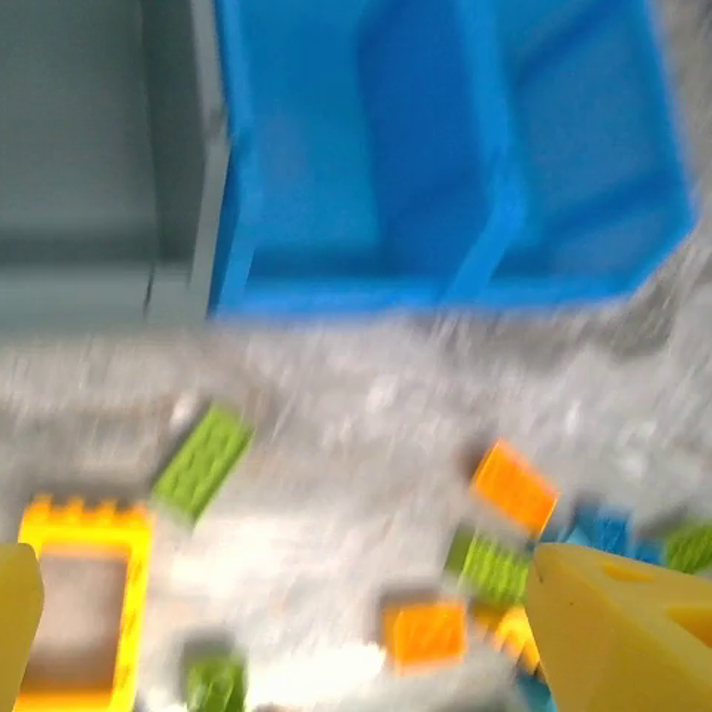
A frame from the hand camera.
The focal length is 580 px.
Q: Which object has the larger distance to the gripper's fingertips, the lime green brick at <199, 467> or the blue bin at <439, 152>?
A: blue bin
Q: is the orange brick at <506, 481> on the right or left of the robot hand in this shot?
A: right
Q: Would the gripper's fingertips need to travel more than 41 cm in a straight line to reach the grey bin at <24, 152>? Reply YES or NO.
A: NO
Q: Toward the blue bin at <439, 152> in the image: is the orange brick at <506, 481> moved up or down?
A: up
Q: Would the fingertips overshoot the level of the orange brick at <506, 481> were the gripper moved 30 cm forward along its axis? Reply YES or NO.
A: YES
